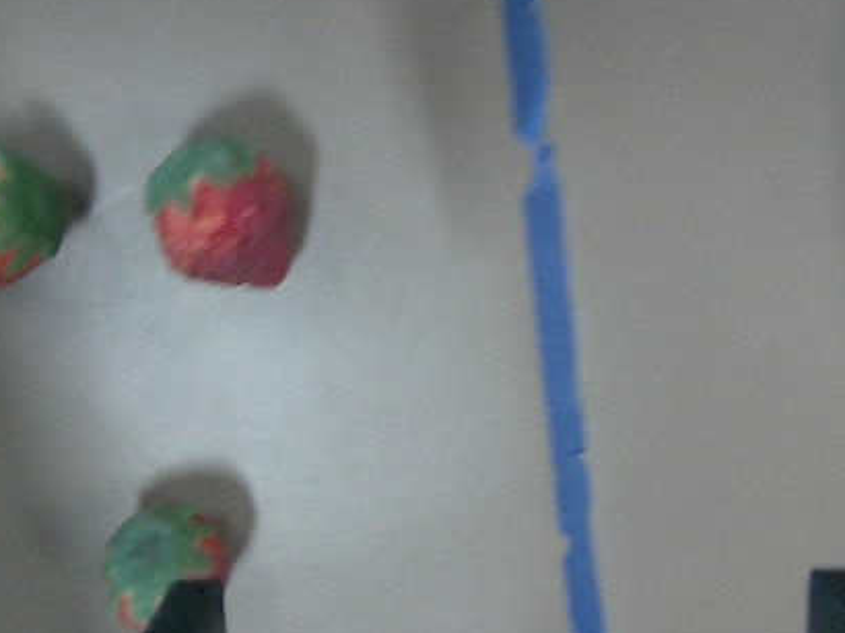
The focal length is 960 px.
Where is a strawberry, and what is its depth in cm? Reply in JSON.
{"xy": [217, 198], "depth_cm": 21.0}
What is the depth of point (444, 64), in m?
0.23
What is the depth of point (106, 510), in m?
0.26
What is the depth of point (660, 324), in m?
0.25
